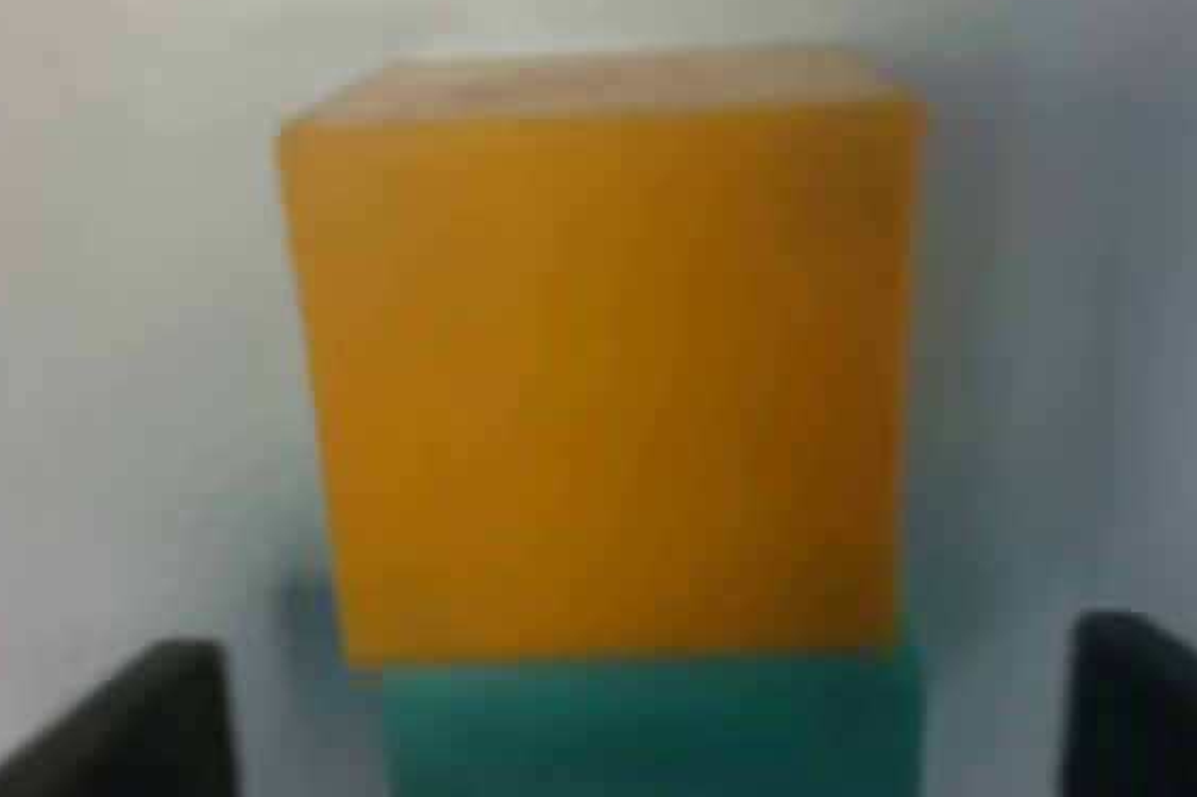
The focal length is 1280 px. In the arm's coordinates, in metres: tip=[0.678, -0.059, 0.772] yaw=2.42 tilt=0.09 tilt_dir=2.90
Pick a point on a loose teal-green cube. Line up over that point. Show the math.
Loose teal-green cube: at (651, 768)
Going straight down, the gripper lands at: (632, 711)
Error right in the picture ≈ 0.000 m
Error up in the picture ≈ 0.008 m (measured in the arm's xy plane; from this camera angle, the point appears below the landing spot)
Picture right, in the arm's axes = (cos(yaw), sin(yaw)) = (cos(2.42), sin(2.42)) = (-0.751, 0.661)
Picture up, in the arm's axes = (-sin(yaw), cos(yaw)) = (-0.661, -0.751)
Move = error right × picture right + error up × picture up = 0.000 × (-0.751, 0.661) + 0.008 × (-0.661, -0.751) = (-0.005, -0.006) m
Goal = tip + move = (0.678, -0.059) + (-0.005, -0.006) = (0.673, -0.065) m
Length of the move = √((-0.005)² + (-0.006)²) = 0.008 m
Lined up already (within 0.02 m)? 0.008 < 0.02, so yes
